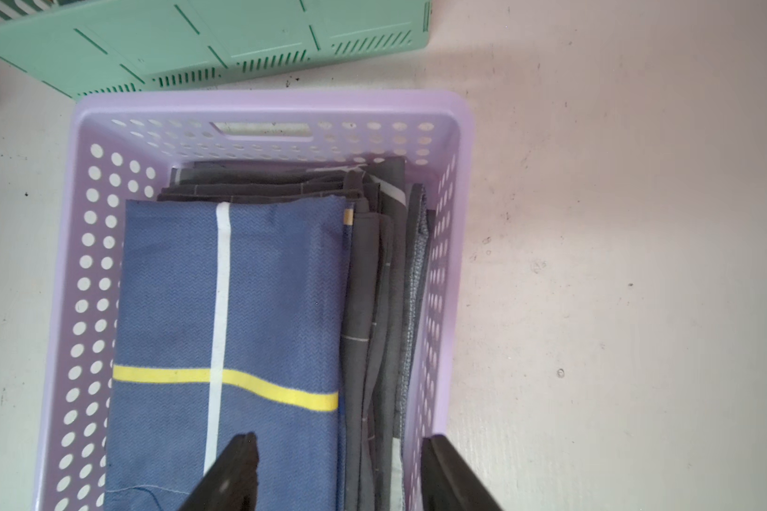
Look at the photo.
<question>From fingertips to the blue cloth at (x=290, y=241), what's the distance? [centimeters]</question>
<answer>Approx. 11.1 cm</answer>
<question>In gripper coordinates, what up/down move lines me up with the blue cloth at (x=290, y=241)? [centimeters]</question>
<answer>2.5 cm up</answer>
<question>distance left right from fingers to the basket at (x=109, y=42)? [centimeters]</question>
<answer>18.3 cm left</answer>
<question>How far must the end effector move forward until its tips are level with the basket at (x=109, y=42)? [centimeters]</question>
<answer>Approx. 22.1 cm</answer>
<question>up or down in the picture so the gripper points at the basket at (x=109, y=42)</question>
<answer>Up</answer>
